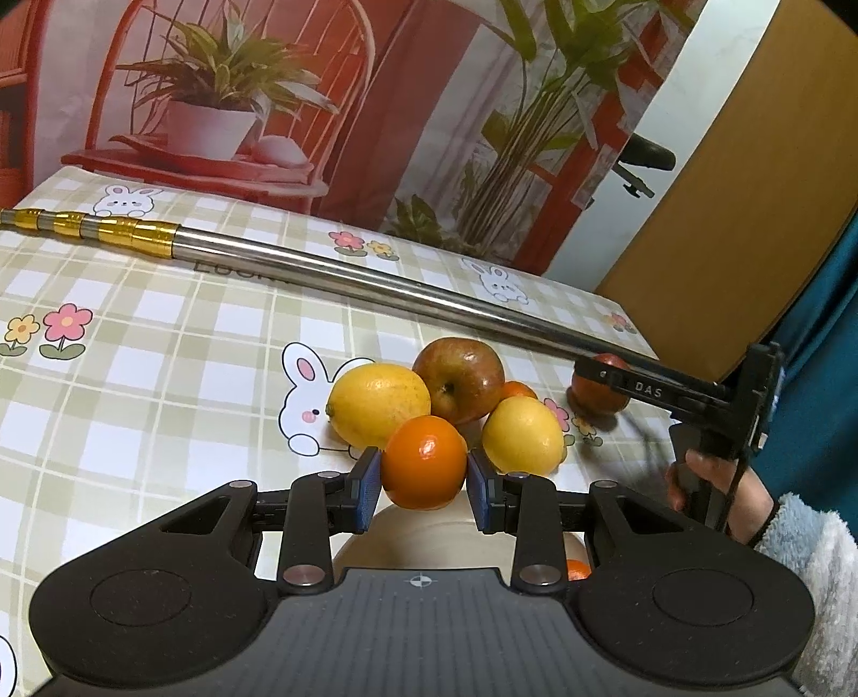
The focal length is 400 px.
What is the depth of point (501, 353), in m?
0.40
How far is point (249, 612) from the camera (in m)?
0.05
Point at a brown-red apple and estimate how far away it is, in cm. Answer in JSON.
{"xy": [459, 378], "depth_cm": 26.2}
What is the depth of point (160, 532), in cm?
6.3
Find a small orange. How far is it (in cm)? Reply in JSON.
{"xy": [516, 389], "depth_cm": 30.0}
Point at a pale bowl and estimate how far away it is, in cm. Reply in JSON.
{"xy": [429, 536], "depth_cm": 21.3}
